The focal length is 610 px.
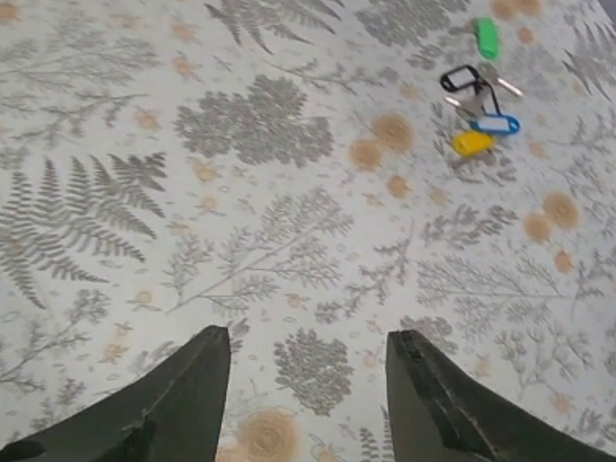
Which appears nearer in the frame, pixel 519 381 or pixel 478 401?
pixel 478 401

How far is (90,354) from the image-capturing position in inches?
15.36

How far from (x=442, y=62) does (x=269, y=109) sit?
200 millimetres

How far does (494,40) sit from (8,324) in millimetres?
531

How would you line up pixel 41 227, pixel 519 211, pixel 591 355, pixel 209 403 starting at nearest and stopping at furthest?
pixel 209 403, pixel 41 227, pixel 591 355, pixel 519 211

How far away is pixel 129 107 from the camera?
473 mm

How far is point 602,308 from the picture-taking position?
1.803 feet

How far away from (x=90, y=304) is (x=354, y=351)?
0.620 ft

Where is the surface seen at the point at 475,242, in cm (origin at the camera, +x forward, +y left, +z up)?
(53.1, -14.6, -1.1)

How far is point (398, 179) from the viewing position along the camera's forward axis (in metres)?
0.530

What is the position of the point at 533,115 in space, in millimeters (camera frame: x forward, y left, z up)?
(623, -229, 117)

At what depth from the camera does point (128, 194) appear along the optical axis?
1.455 feet

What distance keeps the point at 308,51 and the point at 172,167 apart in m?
0.179

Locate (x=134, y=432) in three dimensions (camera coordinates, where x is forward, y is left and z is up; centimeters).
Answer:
(8.1, 2.3, -2.7)

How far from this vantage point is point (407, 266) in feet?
1.631

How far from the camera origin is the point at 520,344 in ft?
1.653

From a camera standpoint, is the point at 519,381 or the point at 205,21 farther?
the point at 205,21

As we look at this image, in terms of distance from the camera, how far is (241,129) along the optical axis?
49.8 cm

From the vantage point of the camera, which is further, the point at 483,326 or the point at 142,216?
the point at 483,326

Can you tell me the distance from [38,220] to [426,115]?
0.346m

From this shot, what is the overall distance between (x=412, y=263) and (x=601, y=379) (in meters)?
0.198

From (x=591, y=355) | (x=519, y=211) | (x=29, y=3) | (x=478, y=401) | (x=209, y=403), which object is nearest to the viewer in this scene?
(x=478, y=401)

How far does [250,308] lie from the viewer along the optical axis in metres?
0.438
